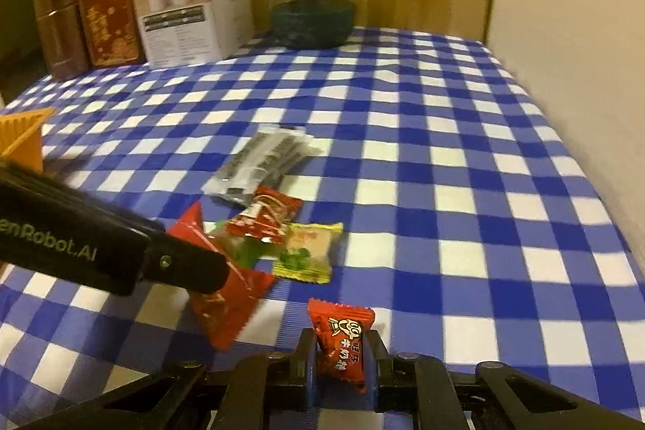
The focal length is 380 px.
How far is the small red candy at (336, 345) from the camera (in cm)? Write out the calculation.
Physical span: about 2.8 cm
Opposite edges: (332, 375), (342, 304)
Apparent span = sqrt((342 - 332)^2 + (375 - 304)^2) = 72 px
Depth = focal length * physical span / apparent span = 380 * 2.8 / 72 = 14.8 cm
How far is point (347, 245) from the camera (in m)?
0.227
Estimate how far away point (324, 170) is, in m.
0.282
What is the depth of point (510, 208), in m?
0.250
